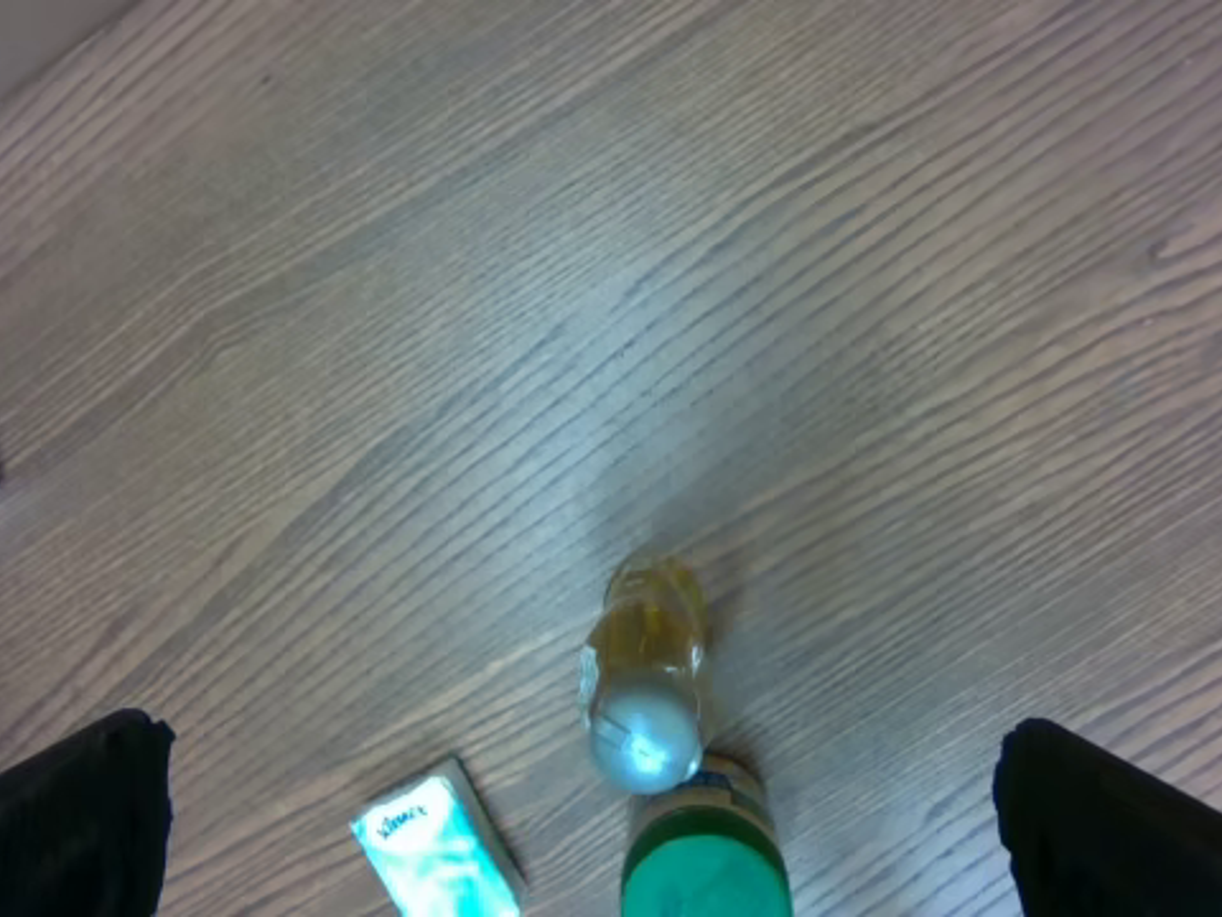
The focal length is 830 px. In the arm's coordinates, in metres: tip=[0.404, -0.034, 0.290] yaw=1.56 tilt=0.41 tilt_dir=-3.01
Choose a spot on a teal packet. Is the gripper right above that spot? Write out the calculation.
Teal packet: pixel (426, 836)
Going straight down, the gripper lands at: (643, 517)
Offset right in the picture ≈ -0.097 m
Offset up in the picture ≈ -0.146 m
Picture right, in the arm's axes = (cos(yaw), sin(yaw)) = (cos(1.56), sin(1.56)) = (0.011, 1.000)
Picture up, in the arm's axes = (-sin(yaw), cos(yaw)) = (-1.000, 0.011)
Move = offset right · picture right + offset up · picture up = -0.097 · (0.011, 1.000) + (-0.146) · (-1.000, 0.011) = (0.145, -0.099) m
New position = tip + move = (0.404, -0.034) + (0.145, -0.099) = (0.549, -0.133) m
Distance to move = √(0.145² + (-0.099)²) = 0.176 m
Lined up (within 0.02 m)? 0.176 ≥ 0.02, so no
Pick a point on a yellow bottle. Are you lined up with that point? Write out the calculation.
Yellow bottle: pixel (647, 640)
Going straight down, the gripper lands at: (643, 517)
Offset right in the picture ≈ 0.003 m
Offset up in the picture ≈ -0.029 m
Picture right, in the arm's axes = (cos(yaw), sin(yaw)) = (cos(1.56), sin(1.56)) = (0.011, 1.000)
Picture up, in the arm's axes = (-sin(yaw), cos(yaw)) = (-1.000, 0.011)
Move = offset right · picture right + offset up · picture up = 0.003 · (0.011, 1.000) + (-0.029) · (-1.000, 0.011) = (0.029, 0.003) m
New position = tip + move = (0.404, -0.034) + (0.029, 0.003) = (0.433, -0.031) m
Distance to move = √(0.029² + 0.003²) = 0.029 m
Lined up (within 0.02 m)? 0.029 ≥ 0.02, so no
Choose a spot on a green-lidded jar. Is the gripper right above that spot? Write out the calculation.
Green-lidded jar: pixel (703, 867)
Going straight down, the gripper lands at: (643, 517)
Offset right in the picture ≈ 0.025 m
Offset up in the picture ≈ -0.124 m
Picture right, in the arm's axes = (cos(yaw), sin(yaw)) = (cos(1.56), sin(1.56)) = (0.011, 1.000)
Picture up, in the arm's axes = (-sin(yaw), cos(yaw)) = (-1.000, 0.011)
Move = offset right · picture right + offset up · picture up = 0.025 · (0.011, 1.000) + (-0.124) · (-1.000, 0.011) = (0.124, 0.024) m
New position = tip + move = (0.404, -0.034) + (0.124, 0.024) = (0.528, -0.010) m
Distance to move = √(0.124² + 0.024²) = 0.126 m
Lined up (within 0.02 m)? 0.126 ≥ 0.02, so no
